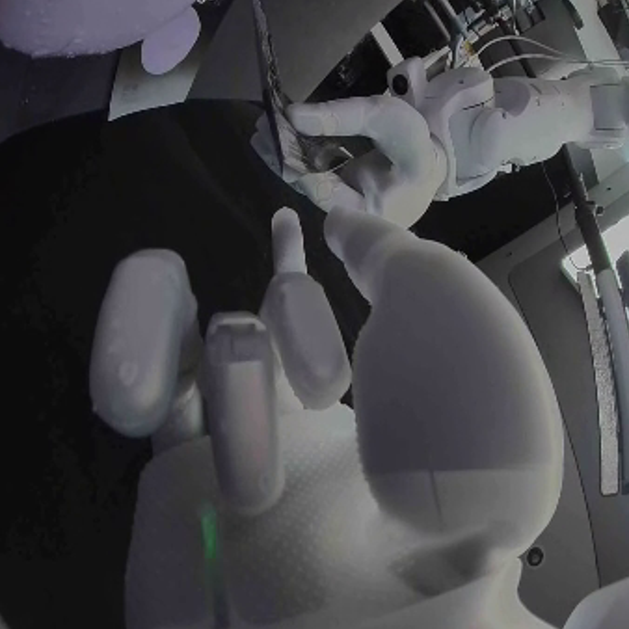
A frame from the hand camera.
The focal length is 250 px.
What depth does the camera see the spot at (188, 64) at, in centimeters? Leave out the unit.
25.3
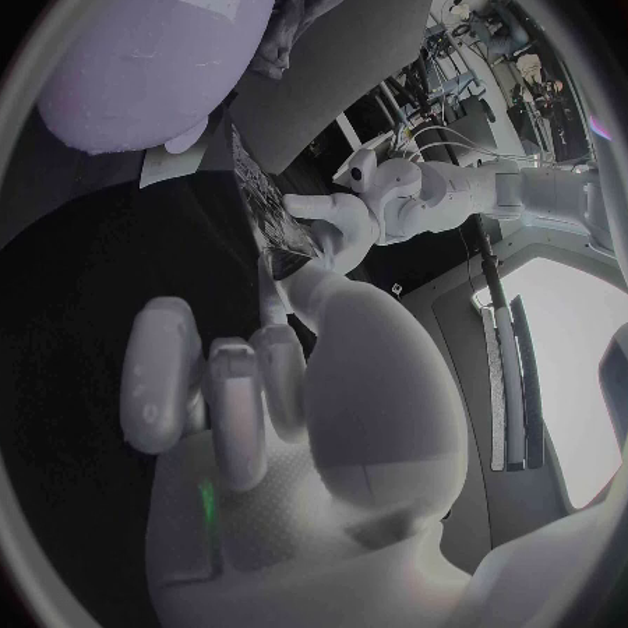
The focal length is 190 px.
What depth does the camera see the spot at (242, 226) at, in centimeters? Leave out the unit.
87.2
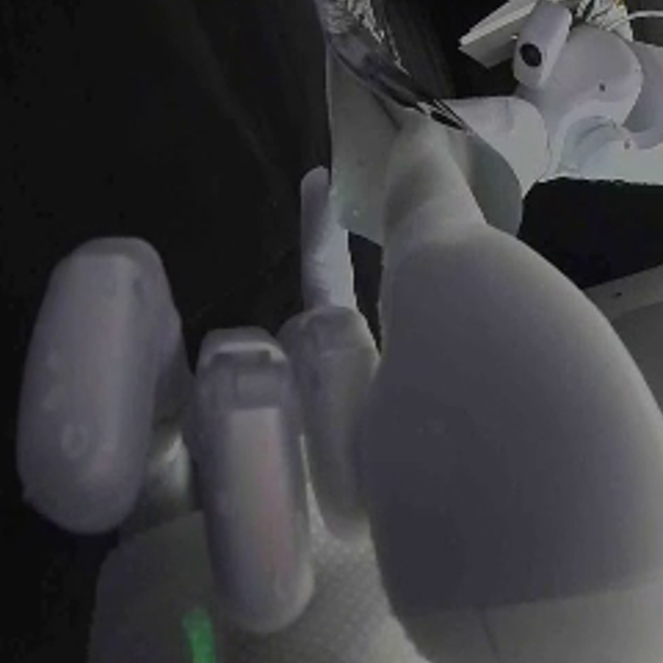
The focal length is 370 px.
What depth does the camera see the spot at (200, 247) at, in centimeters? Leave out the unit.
66.3
